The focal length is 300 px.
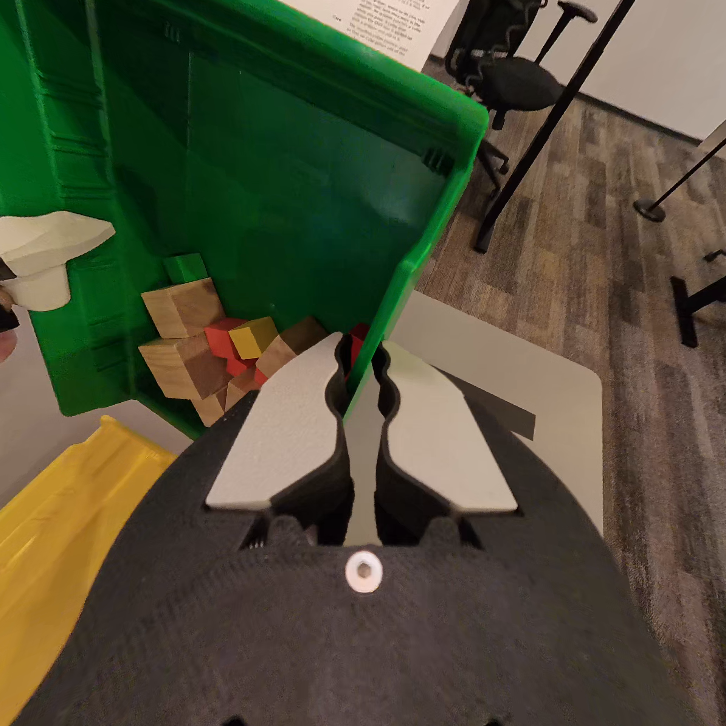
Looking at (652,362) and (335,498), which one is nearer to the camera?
(335,498)

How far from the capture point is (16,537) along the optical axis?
268 mm

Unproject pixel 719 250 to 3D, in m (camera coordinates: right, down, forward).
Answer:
(2.436, -0.768, 2.080)

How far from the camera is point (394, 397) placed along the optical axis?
0.09 meters

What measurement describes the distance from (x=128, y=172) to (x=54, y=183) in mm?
37

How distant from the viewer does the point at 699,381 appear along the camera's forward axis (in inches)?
62.57

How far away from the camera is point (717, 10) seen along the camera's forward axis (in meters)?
2.46

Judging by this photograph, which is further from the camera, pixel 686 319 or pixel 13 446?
pixel 686 319

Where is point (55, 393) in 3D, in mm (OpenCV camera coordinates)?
(-218, 21, 216)

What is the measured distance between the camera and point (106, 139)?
0.553 ft

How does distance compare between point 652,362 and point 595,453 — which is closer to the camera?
point 595,453

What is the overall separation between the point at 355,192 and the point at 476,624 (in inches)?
7.00

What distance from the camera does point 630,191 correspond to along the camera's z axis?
8.023 feet

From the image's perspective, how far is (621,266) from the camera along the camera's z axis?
194.3 centimetres

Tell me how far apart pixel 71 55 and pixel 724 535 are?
81.90 inches

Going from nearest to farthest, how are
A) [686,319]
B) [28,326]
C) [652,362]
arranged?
[28,326], [652,362], [686,319]

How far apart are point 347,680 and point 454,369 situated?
19.92 inches

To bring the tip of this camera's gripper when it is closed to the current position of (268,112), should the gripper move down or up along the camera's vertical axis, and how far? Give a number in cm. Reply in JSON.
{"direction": "up", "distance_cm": 12.7}

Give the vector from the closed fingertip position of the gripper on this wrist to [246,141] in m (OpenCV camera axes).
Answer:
(-0.069, -0.119, 0.034)

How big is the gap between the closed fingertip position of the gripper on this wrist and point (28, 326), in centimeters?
54.3

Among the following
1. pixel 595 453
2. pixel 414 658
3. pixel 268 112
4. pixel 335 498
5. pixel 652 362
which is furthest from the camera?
pixel 652 362

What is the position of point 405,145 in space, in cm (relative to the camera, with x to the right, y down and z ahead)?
(2.0, -10.4, 14.6)

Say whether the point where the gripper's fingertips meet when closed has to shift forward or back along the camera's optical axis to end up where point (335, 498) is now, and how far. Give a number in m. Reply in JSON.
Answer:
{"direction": "back", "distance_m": 0.071}

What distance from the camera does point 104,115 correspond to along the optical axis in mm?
163

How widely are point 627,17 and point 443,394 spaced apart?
4.54 meters

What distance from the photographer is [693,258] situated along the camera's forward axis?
7.028ft

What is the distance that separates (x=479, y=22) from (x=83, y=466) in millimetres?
2314
